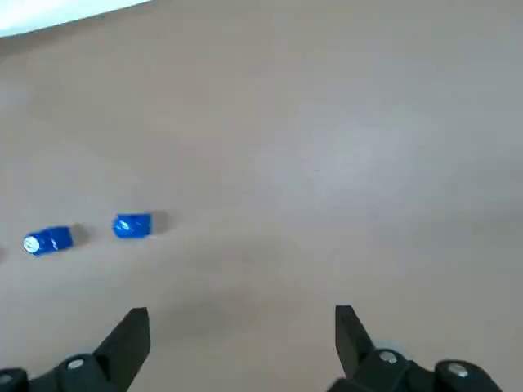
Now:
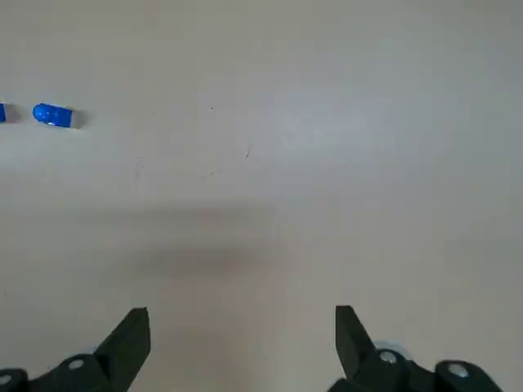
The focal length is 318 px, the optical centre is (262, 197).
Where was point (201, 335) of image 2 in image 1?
out of view
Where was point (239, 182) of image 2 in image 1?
[362, 249]
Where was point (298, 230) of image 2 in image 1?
[450, 292]
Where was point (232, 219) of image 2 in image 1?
[365, 297]
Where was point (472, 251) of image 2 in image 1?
out of view
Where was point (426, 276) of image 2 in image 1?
out of view
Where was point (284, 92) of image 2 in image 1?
[391, 131]
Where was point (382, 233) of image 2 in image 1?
out of view
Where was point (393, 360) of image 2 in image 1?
on the gripper
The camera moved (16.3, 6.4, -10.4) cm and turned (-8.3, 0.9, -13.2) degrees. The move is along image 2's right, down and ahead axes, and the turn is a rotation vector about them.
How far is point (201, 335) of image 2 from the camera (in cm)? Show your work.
In image 1: out of view, so can't triangulate
Estimated depth ≈ 59.0 cm
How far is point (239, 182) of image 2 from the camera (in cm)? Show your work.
In image 1: (362, 249)
Lens distortion: small
With the camera's turn undone = (362, 249) rotated by (8.3, -0.9, 13.2) degrees = (346, 223)
Disparity in x = 346 − 239 = 107 px
Pixels from centre = 346 − 262 = 84 px
Depth = (focal length × move right − pixels from centre × move ahead) ÷ disparity = (318 × 16.3 − 84 × (-10.4)) ÷ 107 = (5183.4 − (-873.6)) ÷ 107 = 6057 ÷ 107 = 56.6 cm
